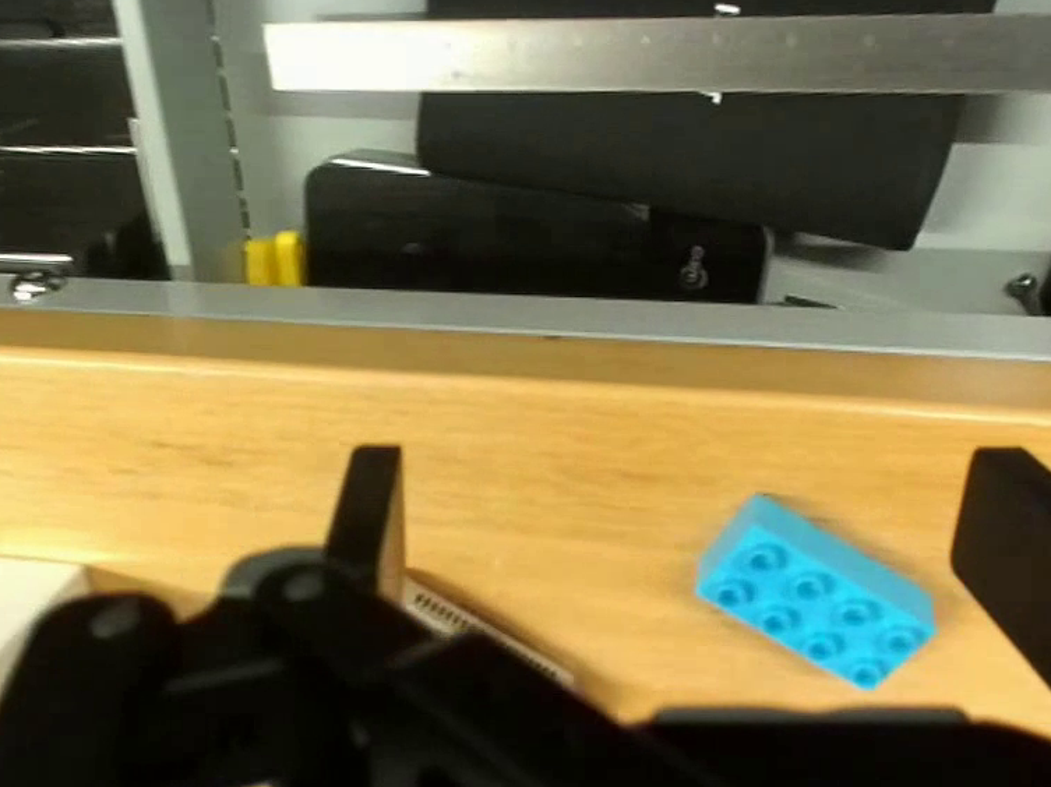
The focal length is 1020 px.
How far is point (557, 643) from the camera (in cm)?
36.7
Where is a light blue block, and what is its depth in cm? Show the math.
Position in the image: (790, 578)
Edges: (719, 538), (914, 652)
Size in pixels = √((914 - 719)² + (652 - 538)²) = 226 px
Real size ≈ 6.7 cm
Depth = focal length × real size / size in pixels = 1020 × 6.7 / 226 = 30.2 cm
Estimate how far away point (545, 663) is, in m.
0.372
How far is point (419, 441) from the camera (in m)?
0.340
